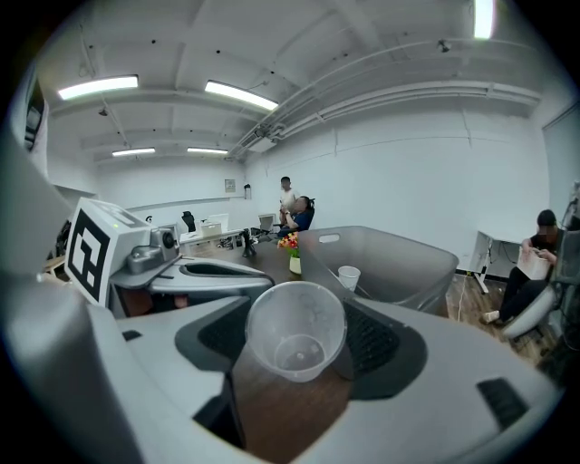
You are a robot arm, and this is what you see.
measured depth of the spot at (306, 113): 262.1 centimeters
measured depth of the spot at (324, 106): 229.9 centimeters
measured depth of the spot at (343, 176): 259.4 centimeters
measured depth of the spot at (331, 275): 17.8 centimeters
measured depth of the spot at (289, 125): 295.3 centimeters
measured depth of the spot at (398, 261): 32.3 centimeters
